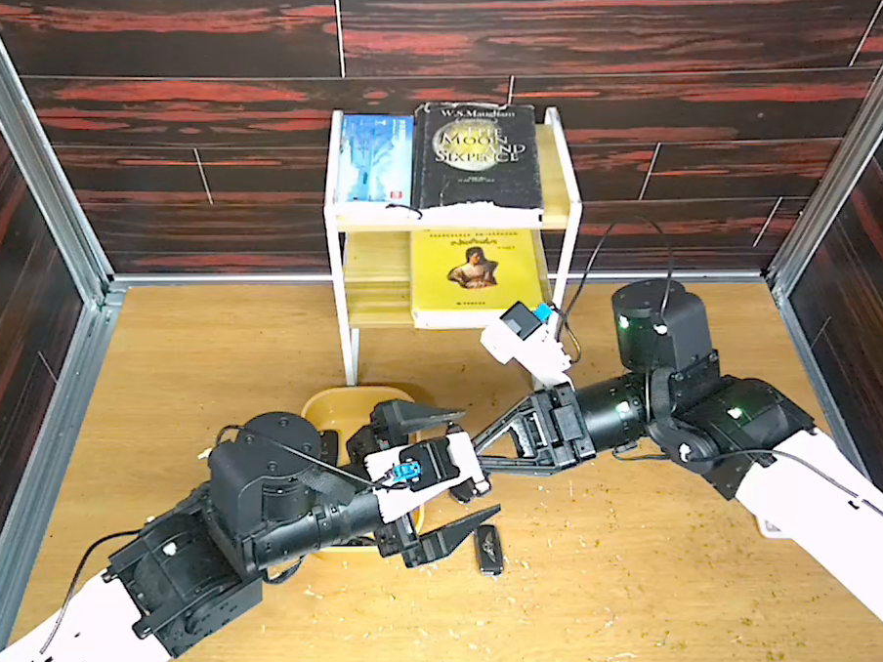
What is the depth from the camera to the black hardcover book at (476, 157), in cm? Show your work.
True size ≈ 15.7 cm
Edge pixels: (412, 157), (540, 157)
Size in the image = 540 − 412 = 128 px
Focal length ≈ 720 px
Distance from the camera = focal length × true size / size in the image = 720 × 15.7 / 128 = 88.3 cm
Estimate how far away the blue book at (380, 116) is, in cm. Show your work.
True size ≈ 9.3 cm
Edge pixels: (344, 116), (415, 117)
Size in the image = √((415 − 344)² + (117 − 116)²) = 71 px
Distance from the camera = focal length × true size / size in the image = 720 × 9.3 / 71 = 94.3 cm
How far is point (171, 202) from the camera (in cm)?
113.9
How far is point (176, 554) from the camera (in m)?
0.486
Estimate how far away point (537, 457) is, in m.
0.575
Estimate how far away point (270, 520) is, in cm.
48.9
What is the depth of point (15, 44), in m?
0.913
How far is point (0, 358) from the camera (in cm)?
98.8
